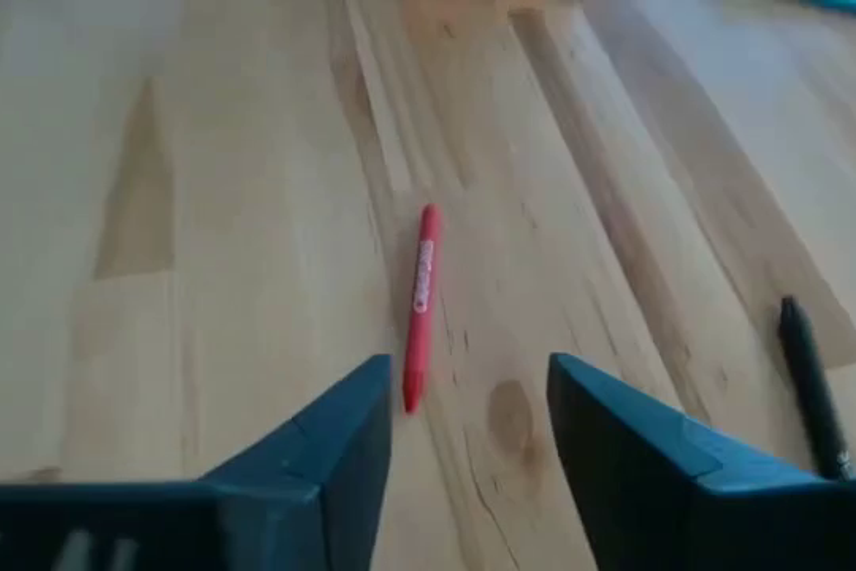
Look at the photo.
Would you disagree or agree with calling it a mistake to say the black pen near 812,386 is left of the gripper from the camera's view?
agree
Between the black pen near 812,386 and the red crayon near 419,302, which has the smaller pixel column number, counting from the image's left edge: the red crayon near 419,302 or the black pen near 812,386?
the red crayon
